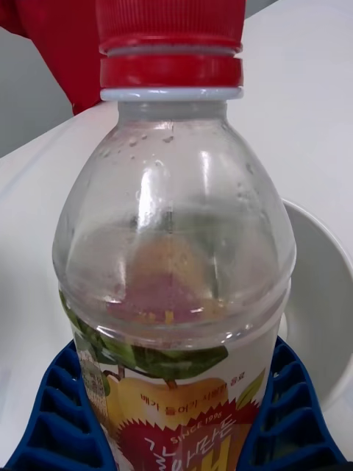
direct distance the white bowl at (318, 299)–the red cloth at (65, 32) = 0.650 m
